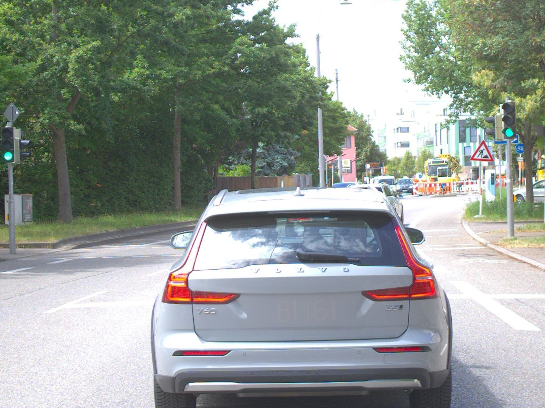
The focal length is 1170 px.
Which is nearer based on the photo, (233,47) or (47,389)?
(47,389)

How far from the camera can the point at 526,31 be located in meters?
22.9

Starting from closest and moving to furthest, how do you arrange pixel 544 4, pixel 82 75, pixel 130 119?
1. pixel 544 4
2. pixel 82 75
3. pixel 130 119

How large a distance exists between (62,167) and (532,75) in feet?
84.5

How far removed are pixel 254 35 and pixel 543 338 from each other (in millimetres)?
40690

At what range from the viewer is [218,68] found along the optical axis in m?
46.5

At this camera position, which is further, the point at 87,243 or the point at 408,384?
the point at 87,243

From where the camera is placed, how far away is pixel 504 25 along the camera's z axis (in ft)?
77.9

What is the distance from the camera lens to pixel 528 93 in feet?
108

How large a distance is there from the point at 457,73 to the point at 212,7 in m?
8.46

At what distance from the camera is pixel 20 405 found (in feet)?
27.5

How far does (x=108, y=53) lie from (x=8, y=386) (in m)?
25.4

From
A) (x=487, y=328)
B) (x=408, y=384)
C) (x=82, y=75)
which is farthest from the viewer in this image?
(x=82, y=75)

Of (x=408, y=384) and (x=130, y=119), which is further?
(x=130, y=119)

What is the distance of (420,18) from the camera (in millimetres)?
41027

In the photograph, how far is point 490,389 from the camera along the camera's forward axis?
866 cm

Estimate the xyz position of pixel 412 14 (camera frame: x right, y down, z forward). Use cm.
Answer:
(482, -648, 4019)

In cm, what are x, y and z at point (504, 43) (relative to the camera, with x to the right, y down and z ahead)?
(450, -309, 2263)

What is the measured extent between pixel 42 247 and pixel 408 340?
26761 millimetres

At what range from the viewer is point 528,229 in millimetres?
31040

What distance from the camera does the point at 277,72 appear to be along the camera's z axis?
4940 centimetres

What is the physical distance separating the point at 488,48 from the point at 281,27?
90.1ft

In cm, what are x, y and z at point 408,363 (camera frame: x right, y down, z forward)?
(75, 87, 643)
